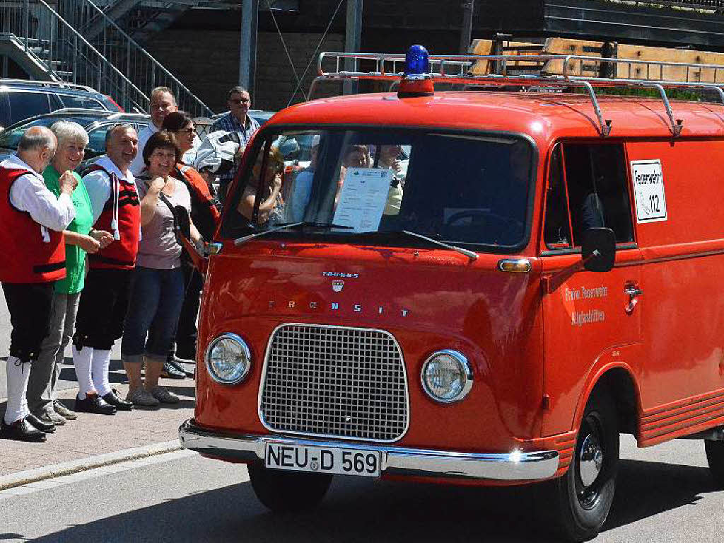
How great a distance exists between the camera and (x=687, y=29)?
43.3 meters

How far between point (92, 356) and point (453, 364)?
4.31 m

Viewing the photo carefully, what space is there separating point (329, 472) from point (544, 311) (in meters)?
1.23

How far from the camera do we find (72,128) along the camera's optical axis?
9602 mm

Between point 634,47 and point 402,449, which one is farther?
point 634,47

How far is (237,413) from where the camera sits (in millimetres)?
7195

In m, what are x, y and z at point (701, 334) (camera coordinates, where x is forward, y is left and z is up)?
(8.38, -1.88, -0.35)

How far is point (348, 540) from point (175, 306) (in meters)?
3.93

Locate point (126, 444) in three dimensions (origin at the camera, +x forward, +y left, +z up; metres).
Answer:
(9.56, 1.48, -1.09)

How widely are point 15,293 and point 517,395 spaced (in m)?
3.57

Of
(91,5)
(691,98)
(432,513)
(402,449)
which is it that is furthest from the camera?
(91,5)

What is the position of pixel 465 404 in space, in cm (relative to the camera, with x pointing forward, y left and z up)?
(683, -47, -60)

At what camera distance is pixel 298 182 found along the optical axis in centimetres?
760

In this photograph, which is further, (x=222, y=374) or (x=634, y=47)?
(x=634, y=47)

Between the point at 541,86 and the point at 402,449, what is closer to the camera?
the point at 402,449

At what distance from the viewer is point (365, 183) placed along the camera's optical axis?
7.37 meters

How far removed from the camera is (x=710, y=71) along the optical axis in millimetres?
12656

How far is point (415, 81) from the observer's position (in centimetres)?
782

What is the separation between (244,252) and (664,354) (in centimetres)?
233

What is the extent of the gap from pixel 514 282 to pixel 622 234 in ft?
3.70

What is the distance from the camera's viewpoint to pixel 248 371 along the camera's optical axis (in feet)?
23.5

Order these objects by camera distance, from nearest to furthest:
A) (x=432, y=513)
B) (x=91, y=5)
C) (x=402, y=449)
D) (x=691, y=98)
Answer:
(x=402, y=449)
(x=432, y=513)
(x=691, y=98)
(x=91, y=5)

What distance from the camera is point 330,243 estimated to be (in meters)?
7.23
